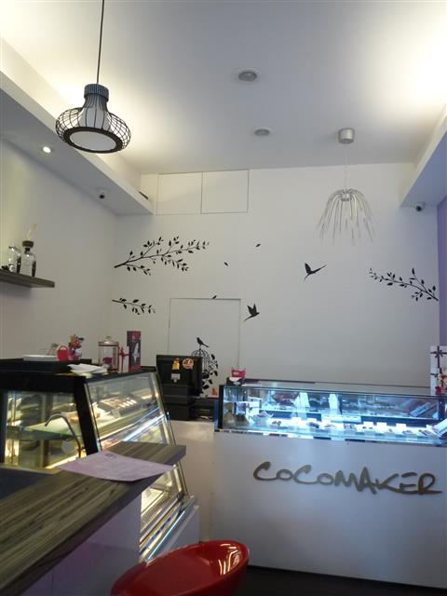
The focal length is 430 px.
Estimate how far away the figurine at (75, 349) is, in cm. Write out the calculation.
Edges: (76, 335), (73, 360)
Actual span ≈ 17.1 cm
Span in pixels = √((76 - 73)² + (360 - 335)²) = 25 px
Depth = focal length · actual span / span in pixels = 430 · 17.1 / 25 = 294.1 cm
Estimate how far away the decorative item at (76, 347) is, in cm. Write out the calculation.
Edges: (77, 335), (73, 360)
Actual span ≈ 16.9 cm
Span in pixels = √((77 - 73)² + (360 - 335)²) = 25 px
Depth = focal length · actual span / span in pixels = 430 · 16.9 / 25 = 290.7 cm
